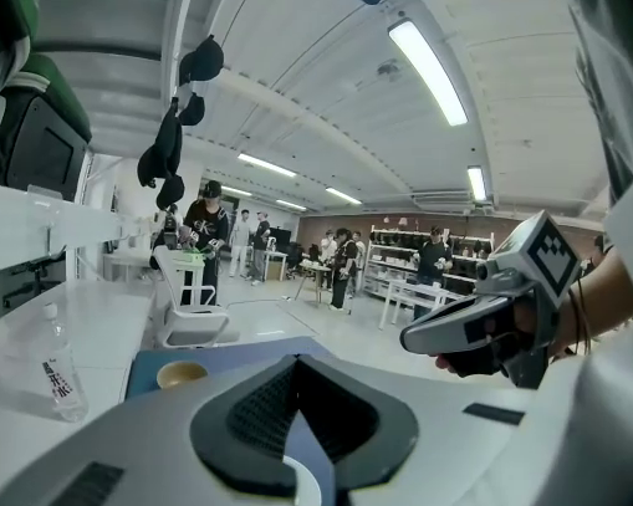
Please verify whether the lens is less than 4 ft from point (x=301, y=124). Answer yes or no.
No
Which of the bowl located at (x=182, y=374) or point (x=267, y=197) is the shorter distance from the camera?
bowl located at (x=182, y=374)
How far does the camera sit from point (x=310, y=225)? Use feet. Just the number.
17.8
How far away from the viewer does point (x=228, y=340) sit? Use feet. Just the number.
3.4
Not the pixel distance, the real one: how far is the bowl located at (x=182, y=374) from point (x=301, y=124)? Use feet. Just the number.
9.4
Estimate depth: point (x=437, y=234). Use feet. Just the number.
8.4
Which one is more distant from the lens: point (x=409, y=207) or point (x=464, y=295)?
point (x=409, y=207)
